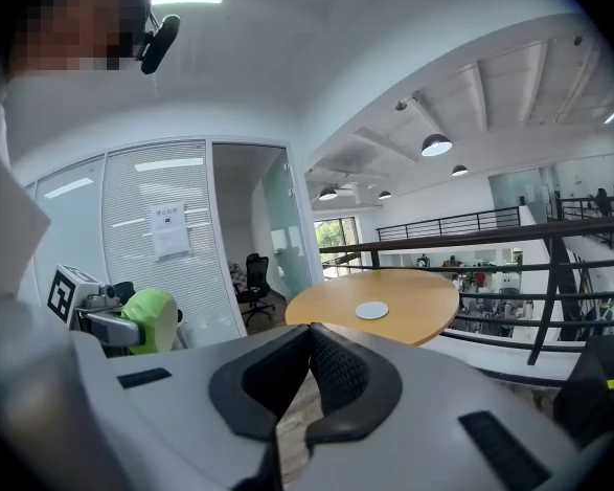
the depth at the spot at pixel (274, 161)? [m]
2.081 metres
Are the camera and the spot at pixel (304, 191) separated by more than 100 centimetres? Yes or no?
Yes
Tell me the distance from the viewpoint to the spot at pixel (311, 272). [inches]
73.1 inches
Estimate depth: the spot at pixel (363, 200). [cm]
468.4 centimetres
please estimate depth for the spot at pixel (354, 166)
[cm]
517.9 centimetres
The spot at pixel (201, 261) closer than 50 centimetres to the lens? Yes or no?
No
